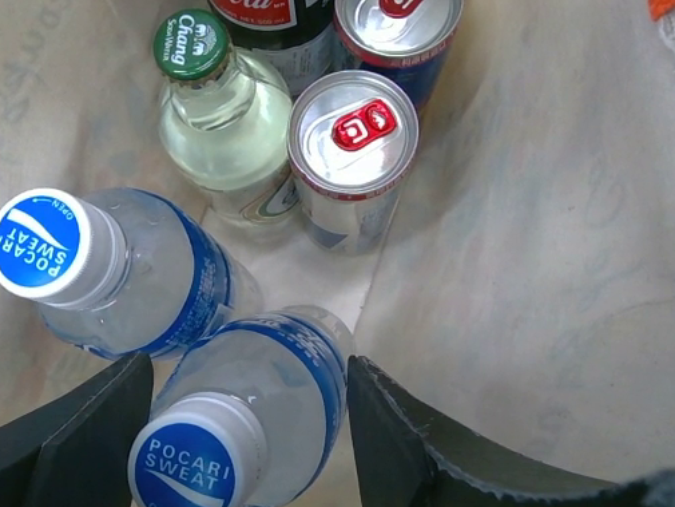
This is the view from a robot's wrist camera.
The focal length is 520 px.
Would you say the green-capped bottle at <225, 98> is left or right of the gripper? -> left
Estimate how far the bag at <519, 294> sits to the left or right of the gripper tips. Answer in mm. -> right: 95 mm
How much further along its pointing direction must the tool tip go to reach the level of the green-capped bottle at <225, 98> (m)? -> 0.102 m
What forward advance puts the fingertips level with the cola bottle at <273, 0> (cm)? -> 13.9 cm
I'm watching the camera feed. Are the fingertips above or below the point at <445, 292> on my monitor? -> below
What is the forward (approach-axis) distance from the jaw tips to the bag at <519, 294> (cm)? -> 3.9 cm
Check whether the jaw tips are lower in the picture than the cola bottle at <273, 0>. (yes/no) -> yes
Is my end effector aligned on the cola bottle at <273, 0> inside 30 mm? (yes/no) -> no
